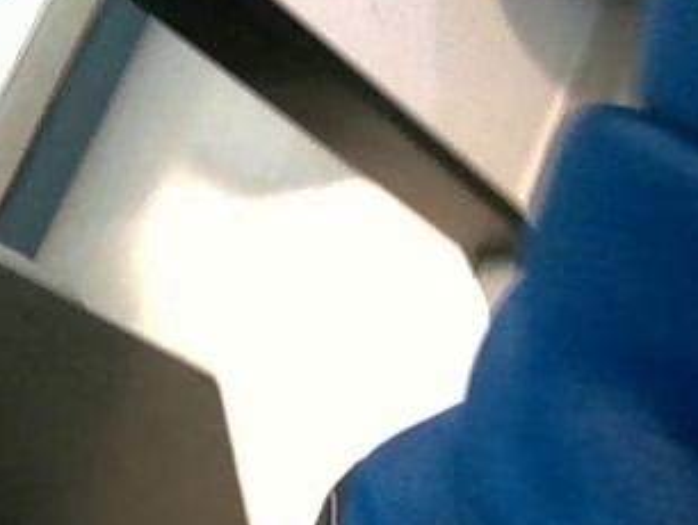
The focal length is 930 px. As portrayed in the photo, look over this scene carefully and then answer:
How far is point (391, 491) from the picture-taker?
0.071 metres

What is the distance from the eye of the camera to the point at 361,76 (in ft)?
3.338

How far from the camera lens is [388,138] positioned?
42.34 inches

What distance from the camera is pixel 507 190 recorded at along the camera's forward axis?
1.141m

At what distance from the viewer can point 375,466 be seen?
7.8 centimetres

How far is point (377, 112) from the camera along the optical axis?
1037 mm

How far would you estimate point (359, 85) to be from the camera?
1.019m
